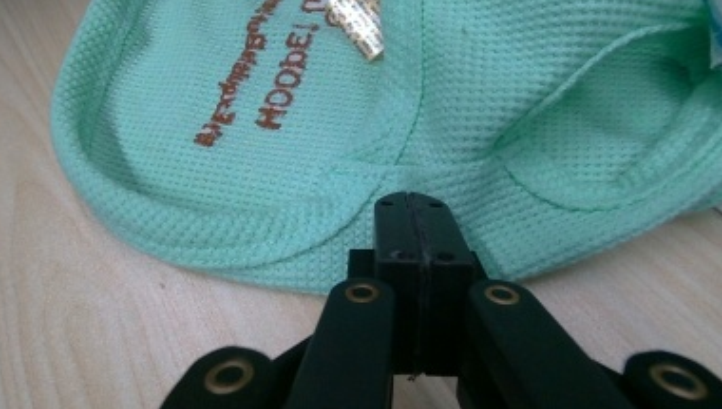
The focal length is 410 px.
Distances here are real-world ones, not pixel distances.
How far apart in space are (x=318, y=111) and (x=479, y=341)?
8.0cm

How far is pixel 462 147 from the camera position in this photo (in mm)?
97

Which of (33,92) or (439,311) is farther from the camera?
(33,92)

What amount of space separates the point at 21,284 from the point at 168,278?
4.7 cm

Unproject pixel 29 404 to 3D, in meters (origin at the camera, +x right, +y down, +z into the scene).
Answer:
(-0.088, 0.053, 0.111)

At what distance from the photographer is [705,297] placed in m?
0.10

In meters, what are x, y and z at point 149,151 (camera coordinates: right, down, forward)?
(-0.062, -0.016, 0.120)

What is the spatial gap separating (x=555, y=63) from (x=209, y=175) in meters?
0.09

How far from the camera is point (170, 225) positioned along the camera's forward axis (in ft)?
0.33

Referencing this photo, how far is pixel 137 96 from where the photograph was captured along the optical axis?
0.13m

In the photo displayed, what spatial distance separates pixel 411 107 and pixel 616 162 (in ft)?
0.17

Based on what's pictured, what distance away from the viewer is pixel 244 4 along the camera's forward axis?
0.15 meters

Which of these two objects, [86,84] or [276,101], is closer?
[276,101]

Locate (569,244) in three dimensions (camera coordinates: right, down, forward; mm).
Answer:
(46, 9, 90)

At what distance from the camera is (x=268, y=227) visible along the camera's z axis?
0.10 metres

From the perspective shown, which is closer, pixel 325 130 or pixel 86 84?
pixel 325 130

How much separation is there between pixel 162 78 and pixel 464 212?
10.8 cm

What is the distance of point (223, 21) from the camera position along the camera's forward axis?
0.491 feet

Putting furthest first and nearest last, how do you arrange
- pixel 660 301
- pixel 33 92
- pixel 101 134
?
pixel 33 92
pixel 101 134
pixel 660 301

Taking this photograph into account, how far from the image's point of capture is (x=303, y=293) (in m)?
0.10

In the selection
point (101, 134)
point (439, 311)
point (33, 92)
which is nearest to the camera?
point (439, 311)

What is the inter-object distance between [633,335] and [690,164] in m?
0.04

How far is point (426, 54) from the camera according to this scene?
0.11m
